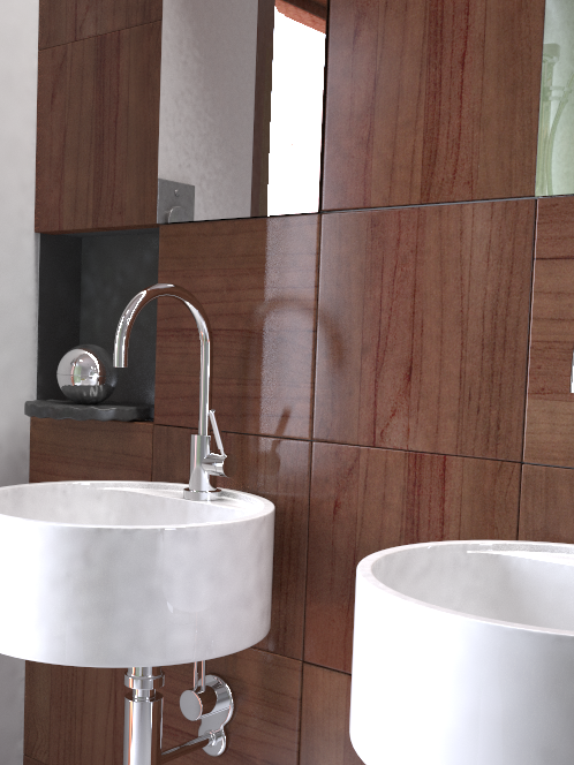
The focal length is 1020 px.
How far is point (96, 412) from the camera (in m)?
1.730
